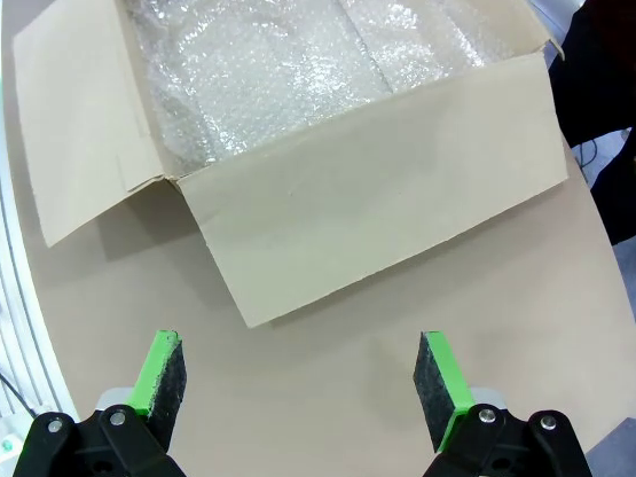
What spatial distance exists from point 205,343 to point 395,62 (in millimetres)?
338

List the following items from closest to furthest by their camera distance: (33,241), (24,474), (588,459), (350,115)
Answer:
1. (24,474)
2. (350,115)
3. (33,241)
4. (588,459)

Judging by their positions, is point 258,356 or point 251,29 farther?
point 251,29

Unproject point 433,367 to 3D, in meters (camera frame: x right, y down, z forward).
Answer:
(0.035, 0.039, 0.118)

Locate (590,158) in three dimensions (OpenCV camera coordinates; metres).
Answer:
(1.066, -0.312, 1.347)

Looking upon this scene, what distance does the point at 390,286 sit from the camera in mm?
376

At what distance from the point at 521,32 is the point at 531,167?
0.451 feet

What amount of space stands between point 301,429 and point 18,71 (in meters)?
0.427

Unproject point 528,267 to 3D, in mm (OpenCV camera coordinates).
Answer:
(218, 30, 389)

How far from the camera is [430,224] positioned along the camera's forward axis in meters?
0.363

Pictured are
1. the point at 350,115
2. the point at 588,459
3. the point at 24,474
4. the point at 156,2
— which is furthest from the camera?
the point at 588,459

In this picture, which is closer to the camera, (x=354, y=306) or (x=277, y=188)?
(x=277, y=188)

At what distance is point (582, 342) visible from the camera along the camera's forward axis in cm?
38.2

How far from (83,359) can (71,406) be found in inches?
7.95

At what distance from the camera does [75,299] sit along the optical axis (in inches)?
13.83

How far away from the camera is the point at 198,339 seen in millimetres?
355

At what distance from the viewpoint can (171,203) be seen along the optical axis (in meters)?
0.373

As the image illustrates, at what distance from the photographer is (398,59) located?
405mm

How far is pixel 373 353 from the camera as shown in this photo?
1.196 ft

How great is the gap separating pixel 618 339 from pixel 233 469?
44.7 centimetres

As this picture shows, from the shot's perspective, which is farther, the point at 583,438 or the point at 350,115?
the point at 583,438

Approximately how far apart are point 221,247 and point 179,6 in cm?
29.1

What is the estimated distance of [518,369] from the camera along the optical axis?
37.3cm
